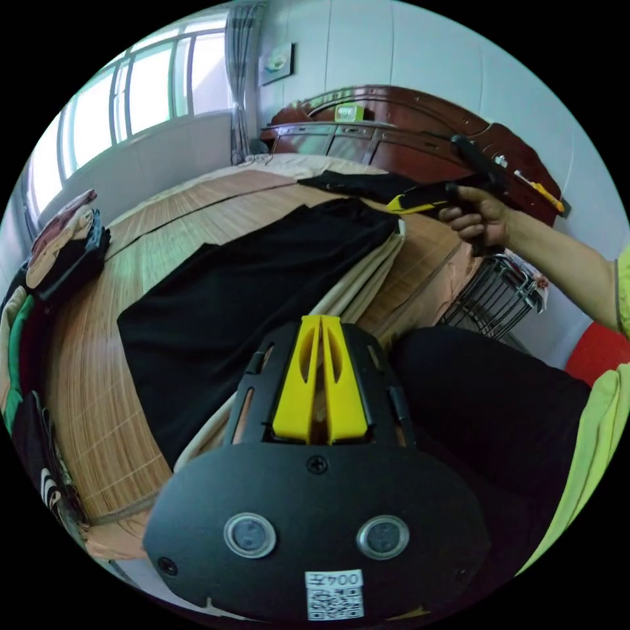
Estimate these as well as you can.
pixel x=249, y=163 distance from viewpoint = 140.0 cm.
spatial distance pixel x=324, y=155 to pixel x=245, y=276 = 148.9 cm.
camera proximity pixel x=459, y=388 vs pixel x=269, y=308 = Pixel x=459, y=388.
